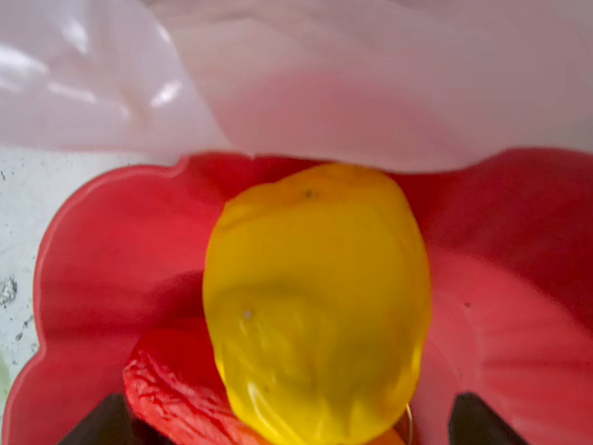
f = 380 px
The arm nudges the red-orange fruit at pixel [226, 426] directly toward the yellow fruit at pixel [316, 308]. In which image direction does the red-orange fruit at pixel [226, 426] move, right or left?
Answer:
right
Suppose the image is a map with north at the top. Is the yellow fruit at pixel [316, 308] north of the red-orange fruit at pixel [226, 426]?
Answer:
yes
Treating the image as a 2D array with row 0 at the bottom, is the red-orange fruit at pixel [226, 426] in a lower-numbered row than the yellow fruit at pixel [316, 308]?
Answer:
yes
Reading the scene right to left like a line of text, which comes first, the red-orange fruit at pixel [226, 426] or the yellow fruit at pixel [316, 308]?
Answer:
the yellow fruit
